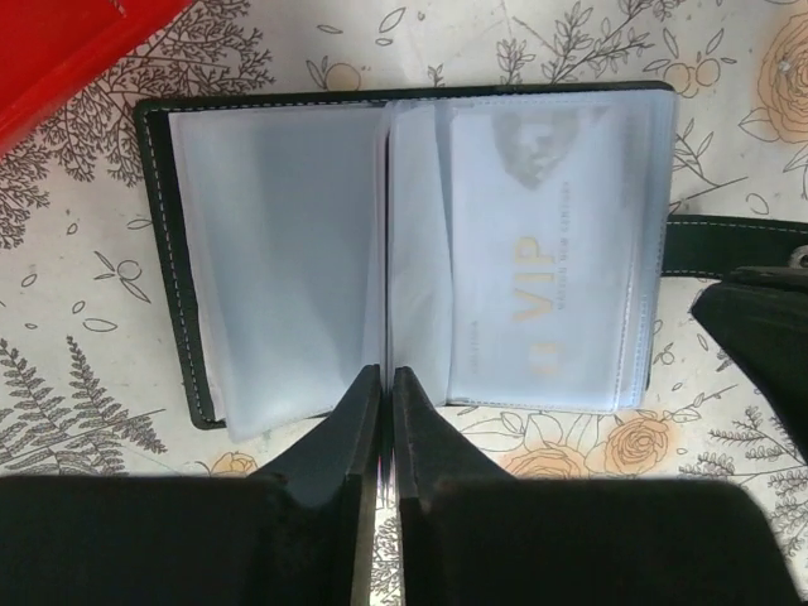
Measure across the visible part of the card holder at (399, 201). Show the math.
Actual size ≈ 21.6 cm
Edge pixels: (163, 272), (803, 224)
Size in pixels = √((803 − 163)² + (272 − 224)²) = 642 px
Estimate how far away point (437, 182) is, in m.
0.16
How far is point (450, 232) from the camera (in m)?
0.17
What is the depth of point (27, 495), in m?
0.03
